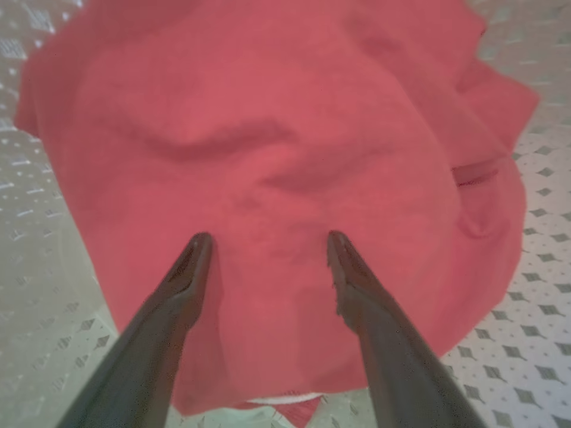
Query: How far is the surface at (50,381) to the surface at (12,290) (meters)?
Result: Around 0.05 m.
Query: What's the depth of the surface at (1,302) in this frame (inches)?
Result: Somewhere near 4 in.
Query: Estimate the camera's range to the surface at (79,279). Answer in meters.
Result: That's 0.15 m.
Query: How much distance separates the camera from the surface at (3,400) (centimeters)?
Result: Its depth is about 11 cm.
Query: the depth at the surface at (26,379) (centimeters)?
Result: Roughly 12 cm.
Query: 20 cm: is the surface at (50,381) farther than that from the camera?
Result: no
